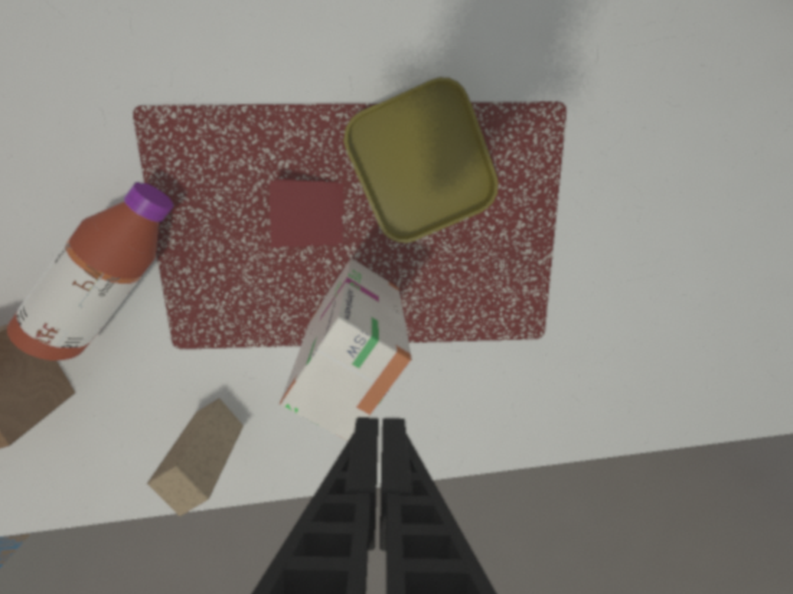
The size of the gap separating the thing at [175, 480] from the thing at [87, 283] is 0.108 meters.
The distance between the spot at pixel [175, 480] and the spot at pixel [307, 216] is 0.226 meters.
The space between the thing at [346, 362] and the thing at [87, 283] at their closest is 0.134 meters.
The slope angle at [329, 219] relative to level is 27°.
